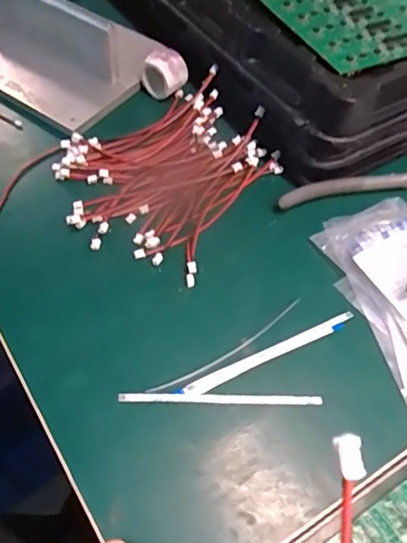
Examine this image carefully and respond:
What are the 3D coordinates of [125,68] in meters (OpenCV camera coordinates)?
(-0.070, -0.182, 0.450)

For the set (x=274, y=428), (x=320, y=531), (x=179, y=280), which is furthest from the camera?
(x=179, y=280)

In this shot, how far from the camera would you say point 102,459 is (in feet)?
0.925

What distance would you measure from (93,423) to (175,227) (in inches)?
5.97

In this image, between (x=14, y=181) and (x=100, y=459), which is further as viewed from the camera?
(x=14, y=181)

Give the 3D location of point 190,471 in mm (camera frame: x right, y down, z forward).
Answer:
(-8, 113, 284)

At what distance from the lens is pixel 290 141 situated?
1.261 feet

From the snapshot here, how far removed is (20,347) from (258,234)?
182 millimetres

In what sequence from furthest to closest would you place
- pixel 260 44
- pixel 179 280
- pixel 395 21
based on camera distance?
1. pixel 395 21
2. pixel 260 44
3. pixel 179 280

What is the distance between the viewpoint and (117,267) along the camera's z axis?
347mm

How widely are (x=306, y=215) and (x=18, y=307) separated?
0.215 m

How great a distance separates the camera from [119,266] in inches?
13.70

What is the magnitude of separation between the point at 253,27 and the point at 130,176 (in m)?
0.141

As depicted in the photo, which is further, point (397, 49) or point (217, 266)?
point (397, 49)

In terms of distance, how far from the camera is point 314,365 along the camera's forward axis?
320 mm

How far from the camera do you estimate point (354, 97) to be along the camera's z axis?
343mm

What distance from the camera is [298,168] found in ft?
1.302

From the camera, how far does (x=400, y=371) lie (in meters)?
0.319

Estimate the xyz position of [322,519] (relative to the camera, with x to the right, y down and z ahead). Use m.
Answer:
(0.062, 0.130, 0.270)

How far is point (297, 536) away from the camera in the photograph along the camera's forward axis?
10.45 inches

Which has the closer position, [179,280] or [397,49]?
[179,280]

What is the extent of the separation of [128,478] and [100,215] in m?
0.182

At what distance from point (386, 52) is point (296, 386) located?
263 mm
